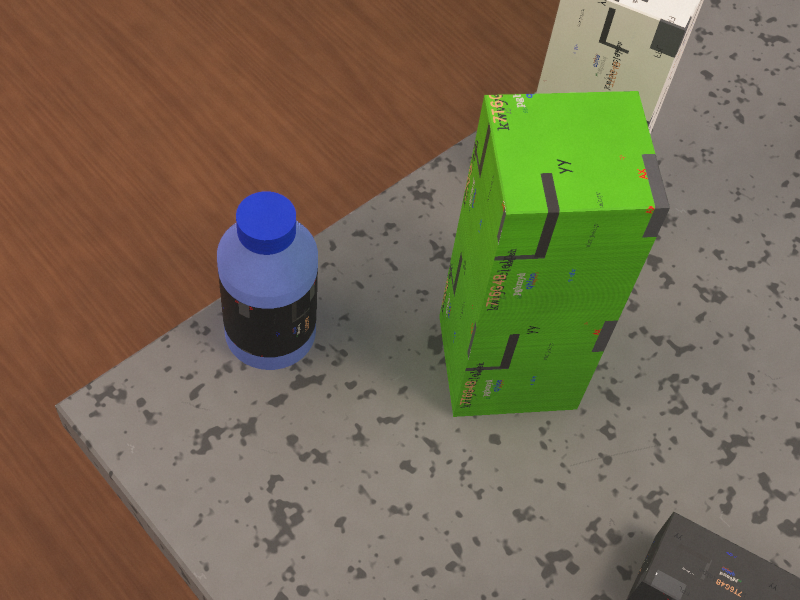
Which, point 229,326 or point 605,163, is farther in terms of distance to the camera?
point 229,326

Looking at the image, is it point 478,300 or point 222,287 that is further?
point 222,287

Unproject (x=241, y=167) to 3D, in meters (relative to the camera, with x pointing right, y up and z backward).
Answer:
(-0.213, 0.178, -1.576)

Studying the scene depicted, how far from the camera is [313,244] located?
617mm

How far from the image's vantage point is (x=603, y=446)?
66.0 cm

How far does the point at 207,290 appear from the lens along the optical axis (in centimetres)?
147.1

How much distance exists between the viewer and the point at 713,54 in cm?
82.6

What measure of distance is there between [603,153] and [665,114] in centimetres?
29.9

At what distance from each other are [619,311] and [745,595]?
0.15m

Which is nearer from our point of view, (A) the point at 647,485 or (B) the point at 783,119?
(A) the point at 647,485

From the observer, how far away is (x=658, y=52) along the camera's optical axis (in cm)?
59.0

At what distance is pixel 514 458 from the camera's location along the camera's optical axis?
652 mm

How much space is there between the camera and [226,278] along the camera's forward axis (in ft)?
1.99

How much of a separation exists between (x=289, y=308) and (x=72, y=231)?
0.96 m

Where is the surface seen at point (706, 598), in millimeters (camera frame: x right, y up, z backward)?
(152, -148, -579)

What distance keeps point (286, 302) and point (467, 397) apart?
11.4 centimetres

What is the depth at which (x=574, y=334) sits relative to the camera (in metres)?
0.59
